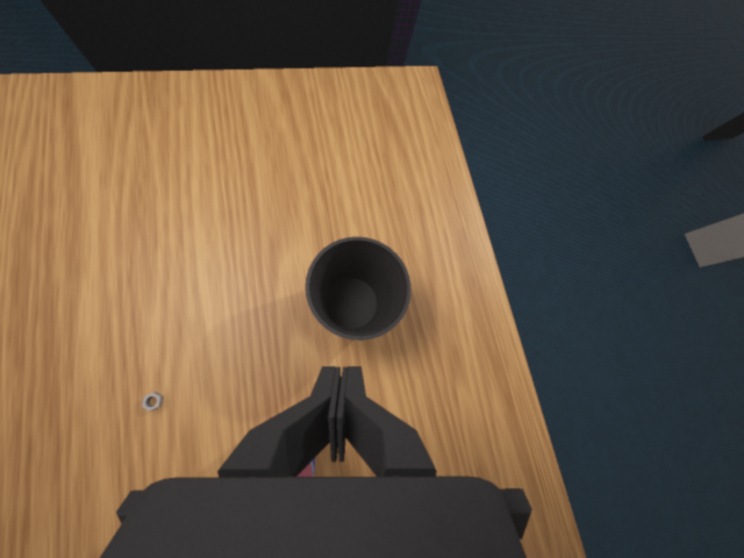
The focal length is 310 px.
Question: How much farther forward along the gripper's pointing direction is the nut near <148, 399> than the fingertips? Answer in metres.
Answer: 0.103

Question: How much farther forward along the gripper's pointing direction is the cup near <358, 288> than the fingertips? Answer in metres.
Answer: 0.184

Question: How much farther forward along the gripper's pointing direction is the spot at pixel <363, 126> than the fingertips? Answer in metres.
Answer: 0.310

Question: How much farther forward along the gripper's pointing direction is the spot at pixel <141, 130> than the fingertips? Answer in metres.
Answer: 0.261

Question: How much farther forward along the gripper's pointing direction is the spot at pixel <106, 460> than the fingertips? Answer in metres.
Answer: 0.075

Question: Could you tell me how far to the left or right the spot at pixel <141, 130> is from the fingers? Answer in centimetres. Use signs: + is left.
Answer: 22.8

